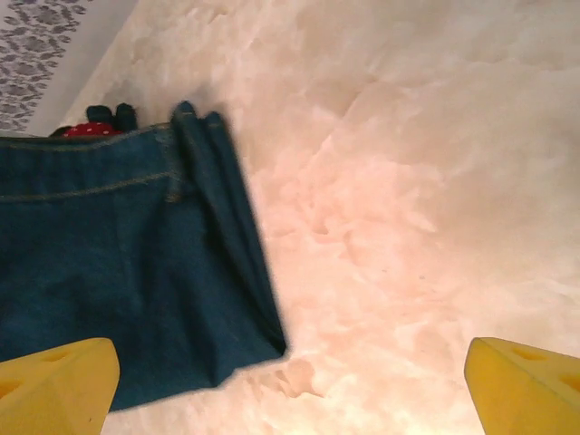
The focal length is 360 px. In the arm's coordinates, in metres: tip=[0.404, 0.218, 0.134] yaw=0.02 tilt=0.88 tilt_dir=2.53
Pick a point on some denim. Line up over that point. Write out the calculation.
Denim: pixel (188, 316)
Where the gripper would land: (457, 293)
Gap right in the image ≈ -0.189 m
Gap up in the image ≈ -0.036 m
Image right, in the arm's axes = (cos(yaw), sin(yaw)) = (cos(0.02), sin(0.02)) = (1.000, 0.020)
Image up, in the arm's axes = (-sin(yaw), cos(yaw)) = (-0.020, 1.000)
Move = gap right × image right + gap up × image up = -0.189 × (1.000, 0.020) + (-0.036) × (-0.020, 1.000) = (-0.188, -0.040) m
Goal = tip + move = (0.404, 0.218) + (-0.188, -0.040) = (0.216, 0.178) m
Length of the move = √((-0.188)² + (-0.040)²) = 0.192 m
Lined up before moving (within 0.02 m)? 0.192 ≥ 0.02, so no
